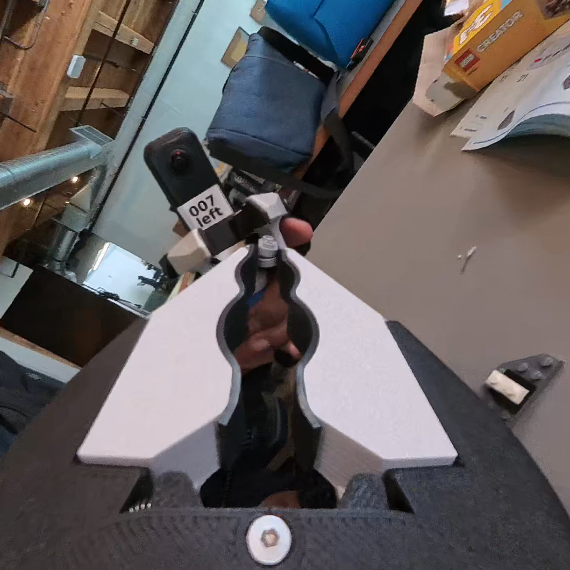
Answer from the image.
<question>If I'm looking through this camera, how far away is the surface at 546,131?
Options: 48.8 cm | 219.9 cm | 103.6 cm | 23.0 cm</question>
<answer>23.0 cm</answer>
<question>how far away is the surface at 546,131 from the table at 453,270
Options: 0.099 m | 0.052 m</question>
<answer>0.099 m</answer>
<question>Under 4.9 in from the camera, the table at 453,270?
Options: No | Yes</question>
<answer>No</answer>
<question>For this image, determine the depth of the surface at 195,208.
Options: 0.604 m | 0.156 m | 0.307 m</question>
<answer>0.307 m</answer>
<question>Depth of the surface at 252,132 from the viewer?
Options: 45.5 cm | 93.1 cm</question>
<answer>93.1 cm</answer>
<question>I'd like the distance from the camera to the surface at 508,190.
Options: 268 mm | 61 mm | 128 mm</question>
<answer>268 mm</answer>
